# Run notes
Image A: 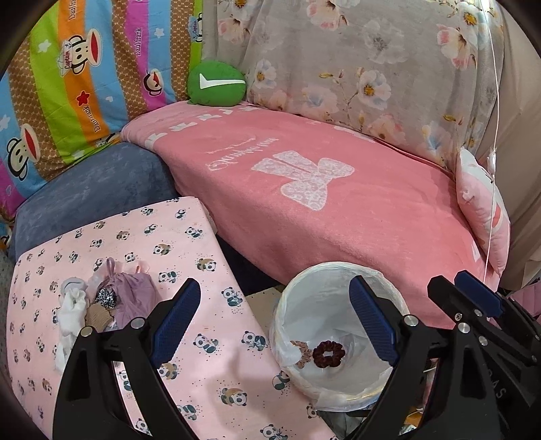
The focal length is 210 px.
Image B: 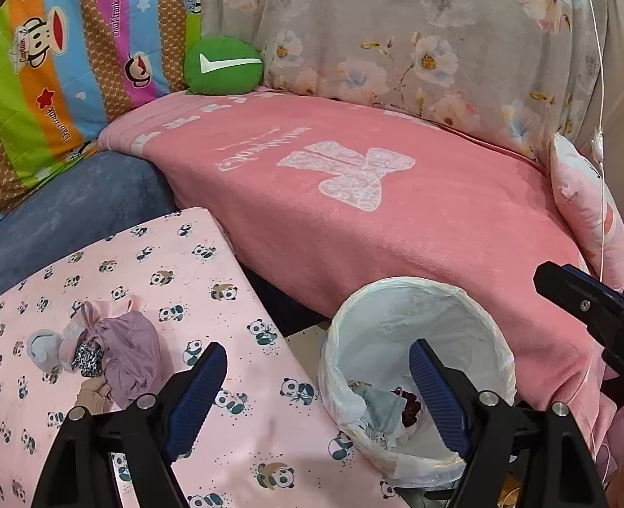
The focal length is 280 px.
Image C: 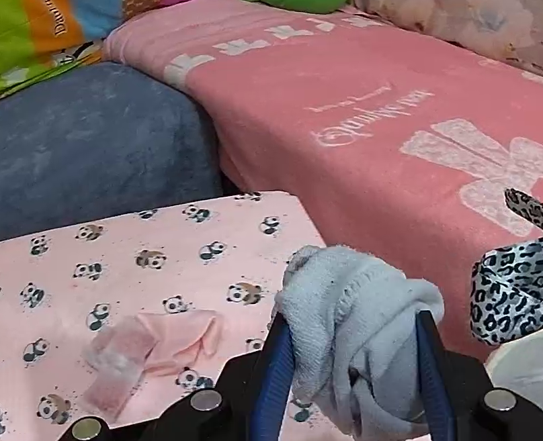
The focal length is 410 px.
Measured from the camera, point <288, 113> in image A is 98.4 cm away.
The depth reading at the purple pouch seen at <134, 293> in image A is 24.3 cm.
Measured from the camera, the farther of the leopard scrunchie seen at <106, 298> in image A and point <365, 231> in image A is point <365, 231> in image A.
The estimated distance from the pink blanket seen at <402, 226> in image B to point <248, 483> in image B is 38.4 cm.
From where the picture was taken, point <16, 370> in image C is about 33.4 cm away.
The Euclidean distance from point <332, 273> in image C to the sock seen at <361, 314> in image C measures 1.6 cm.
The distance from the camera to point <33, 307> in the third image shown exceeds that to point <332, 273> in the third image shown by 27.6 cm.
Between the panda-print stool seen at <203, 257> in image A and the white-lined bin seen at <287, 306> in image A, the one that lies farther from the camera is the panda-print stool.
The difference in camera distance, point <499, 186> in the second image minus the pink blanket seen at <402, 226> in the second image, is 12.7 cm.
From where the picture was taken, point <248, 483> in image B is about 18.1 cm away.
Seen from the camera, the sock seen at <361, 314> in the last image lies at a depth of 10.3 cm.
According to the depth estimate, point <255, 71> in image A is 91.8 cm from the camera.
